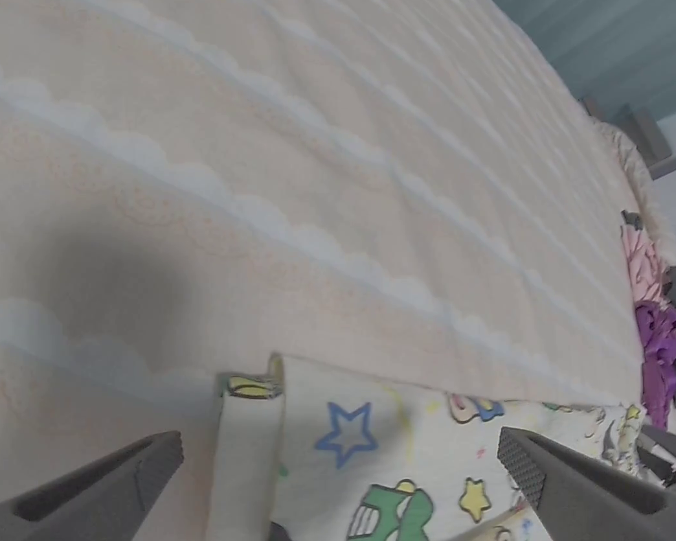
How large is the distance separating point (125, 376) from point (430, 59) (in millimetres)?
366

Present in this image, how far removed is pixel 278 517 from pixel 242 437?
3.1 centimetres

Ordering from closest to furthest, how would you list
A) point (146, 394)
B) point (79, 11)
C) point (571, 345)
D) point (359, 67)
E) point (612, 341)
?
point (146, 394) < point (79, 11) < point (359, 67) < point (571, 345) < point (612, 341)

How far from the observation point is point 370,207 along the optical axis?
0.179 m

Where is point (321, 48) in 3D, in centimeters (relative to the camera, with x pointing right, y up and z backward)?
(-1.2, 15.4, -20.7)

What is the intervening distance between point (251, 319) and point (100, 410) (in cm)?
6.1

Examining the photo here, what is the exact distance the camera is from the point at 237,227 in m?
0.133

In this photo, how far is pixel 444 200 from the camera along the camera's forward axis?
222 millimetres

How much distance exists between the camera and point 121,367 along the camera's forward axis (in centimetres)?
9.4

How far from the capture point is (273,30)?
18.7cm

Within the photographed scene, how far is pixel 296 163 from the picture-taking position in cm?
16.0

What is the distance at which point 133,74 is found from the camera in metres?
0.126

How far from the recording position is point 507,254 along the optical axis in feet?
0.820

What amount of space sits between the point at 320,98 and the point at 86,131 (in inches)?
5.06

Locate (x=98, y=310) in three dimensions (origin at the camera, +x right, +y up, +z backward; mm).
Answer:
(-78, -13, -95)

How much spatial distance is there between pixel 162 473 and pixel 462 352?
0.524 ft

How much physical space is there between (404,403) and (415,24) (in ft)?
1.257

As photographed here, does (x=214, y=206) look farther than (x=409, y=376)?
No

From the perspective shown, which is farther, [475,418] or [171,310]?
[475,418]

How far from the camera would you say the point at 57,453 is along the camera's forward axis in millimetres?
74

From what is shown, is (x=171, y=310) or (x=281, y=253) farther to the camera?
(x=281, y=253)

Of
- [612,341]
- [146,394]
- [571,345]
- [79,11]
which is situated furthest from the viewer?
[612,341]

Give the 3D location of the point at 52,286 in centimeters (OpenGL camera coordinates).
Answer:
(-9.2, -0.5, -8.8)
